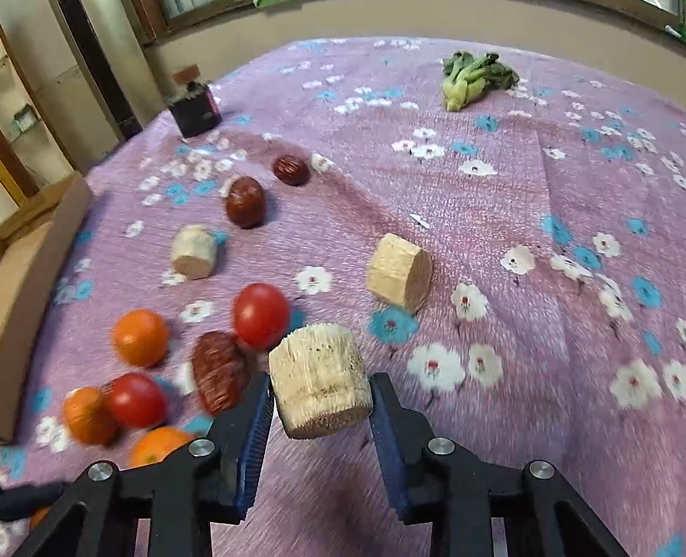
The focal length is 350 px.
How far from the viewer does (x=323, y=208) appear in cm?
23.4

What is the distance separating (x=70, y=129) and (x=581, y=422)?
2.40 meters

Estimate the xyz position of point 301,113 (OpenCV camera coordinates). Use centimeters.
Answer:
(-4.3, -18.2, 35.0)

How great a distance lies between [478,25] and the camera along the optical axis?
0.87m

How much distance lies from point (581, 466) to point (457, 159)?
220 millimetres

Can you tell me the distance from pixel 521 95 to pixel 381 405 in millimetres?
384

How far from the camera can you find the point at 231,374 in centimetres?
14.2

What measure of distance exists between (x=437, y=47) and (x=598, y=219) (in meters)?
0.43

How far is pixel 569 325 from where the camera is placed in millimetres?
143

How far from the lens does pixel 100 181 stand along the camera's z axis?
35.7 centimetres

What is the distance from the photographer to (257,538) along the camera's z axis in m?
0.11

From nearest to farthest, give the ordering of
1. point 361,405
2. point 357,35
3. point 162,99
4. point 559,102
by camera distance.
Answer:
1. point 361,405
2. point 559,102
3. point 357,35
4. point 162,99

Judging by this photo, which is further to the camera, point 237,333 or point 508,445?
point 237,333

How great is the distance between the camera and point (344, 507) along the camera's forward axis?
11.6cm

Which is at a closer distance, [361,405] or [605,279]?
[361,405]

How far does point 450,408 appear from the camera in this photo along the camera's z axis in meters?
0.14

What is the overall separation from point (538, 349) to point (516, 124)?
23.6 cm

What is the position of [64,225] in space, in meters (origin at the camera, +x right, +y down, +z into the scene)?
(-0.274, -0.057, 0.259)

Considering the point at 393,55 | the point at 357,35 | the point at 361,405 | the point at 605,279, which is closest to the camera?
the point at 361,405

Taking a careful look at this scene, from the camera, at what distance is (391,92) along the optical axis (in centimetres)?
35.3

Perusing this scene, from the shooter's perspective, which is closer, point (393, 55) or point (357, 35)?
point (393, 55)

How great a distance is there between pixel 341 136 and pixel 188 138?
0.21m

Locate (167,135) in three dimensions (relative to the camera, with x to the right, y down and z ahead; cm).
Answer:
(-23.2, -19.6, 39.5)
